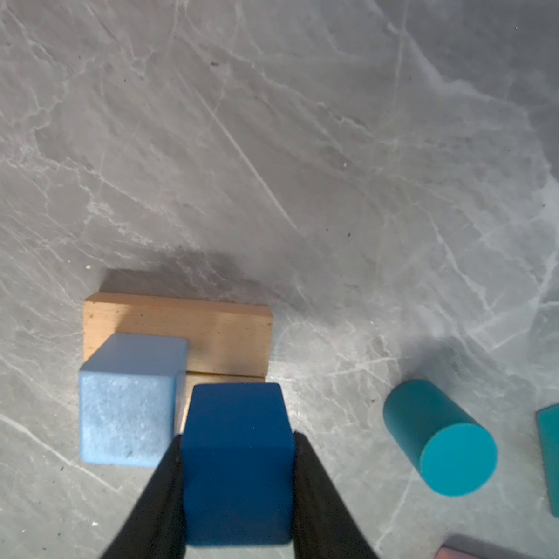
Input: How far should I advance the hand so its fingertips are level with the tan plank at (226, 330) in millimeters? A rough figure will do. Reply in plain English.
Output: Approx. 40mm.
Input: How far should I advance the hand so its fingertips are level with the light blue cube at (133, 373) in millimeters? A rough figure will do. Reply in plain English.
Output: Approx. 12mm.
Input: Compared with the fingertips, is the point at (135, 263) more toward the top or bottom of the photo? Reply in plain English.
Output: The point at (135, 263) is nearer the top of the photo than the fingertips.
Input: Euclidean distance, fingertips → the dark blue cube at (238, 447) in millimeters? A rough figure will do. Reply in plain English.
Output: Distance is 18mm.
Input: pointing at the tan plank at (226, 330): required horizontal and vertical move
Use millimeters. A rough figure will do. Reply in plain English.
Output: The move is 4mm left and 11mm up.
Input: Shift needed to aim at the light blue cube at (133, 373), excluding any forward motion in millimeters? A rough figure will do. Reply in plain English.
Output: Approximately 32mm left and 17mm up.
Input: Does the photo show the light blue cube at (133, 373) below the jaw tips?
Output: No.
